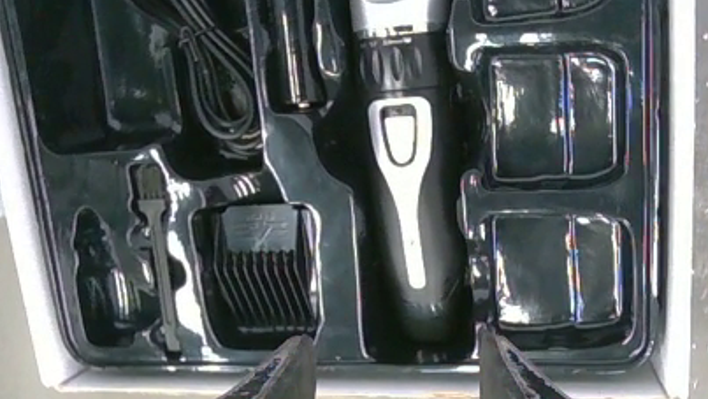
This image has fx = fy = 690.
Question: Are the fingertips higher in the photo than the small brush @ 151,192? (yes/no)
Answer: No.

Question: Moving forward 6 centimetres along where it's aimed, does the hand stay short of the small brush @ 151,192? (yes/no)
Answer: yes

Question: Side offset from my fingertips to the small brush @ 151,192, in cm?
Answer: 10.5 centimetres to the left or so.

